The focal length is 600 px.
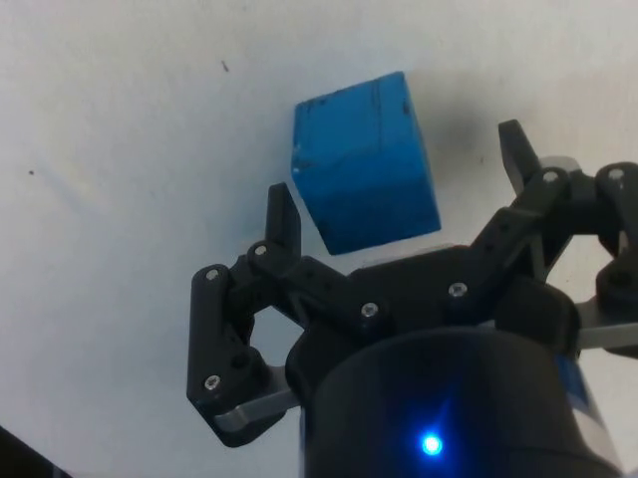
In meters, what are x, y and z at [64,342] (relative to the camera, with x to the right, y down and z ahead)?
(-0.163, 0.059, 0.389)

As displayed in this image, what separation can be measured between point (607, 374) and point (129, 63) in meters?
0.358

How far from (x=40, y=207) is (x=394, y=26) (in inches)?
7.66

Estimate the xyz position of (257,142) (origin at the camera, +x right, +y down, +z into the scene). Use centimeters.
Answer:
(-2.9, -4.9, 28.0)

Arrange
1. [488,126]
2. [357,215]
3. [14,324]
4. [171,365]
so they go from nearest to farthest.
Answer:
[357,215] → [488,126] → [14,324] → [171,365]

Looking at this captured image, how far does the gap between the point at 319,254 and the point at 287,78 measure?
0.107 m

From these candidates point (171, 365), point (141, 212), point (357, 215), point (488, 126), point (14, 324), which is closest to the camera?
point (357, 215)

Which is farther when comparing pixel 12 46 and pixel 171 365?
pixel 171 365

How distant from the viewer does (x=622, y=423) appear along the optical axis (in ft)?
1.522

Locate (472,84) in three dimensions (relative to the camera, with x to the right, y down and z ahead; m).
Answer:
(0.064, -0.071, 0.259)

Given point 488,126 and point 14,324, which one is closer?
point 488,126

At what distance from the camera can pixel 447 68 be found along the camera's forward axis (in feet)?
0.833

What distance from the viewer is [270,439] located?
0.483 metres

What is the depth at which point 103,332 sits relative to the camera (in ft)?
1.253

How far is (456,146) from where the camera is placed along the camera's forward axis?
282 millimetres

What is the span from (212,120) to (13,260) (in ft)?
0.492

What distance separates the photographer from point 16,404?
0.443 m

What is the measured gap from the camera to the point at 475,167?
0.953ft

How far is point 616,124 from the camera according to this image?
0.274 metres

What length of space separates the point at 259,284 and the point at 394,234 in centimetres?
8.5

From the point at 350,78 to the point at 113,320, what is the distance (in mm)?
215

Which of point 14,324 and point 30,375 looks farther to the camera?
point 30,375

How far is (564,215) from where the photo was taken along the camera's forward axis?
175 mm
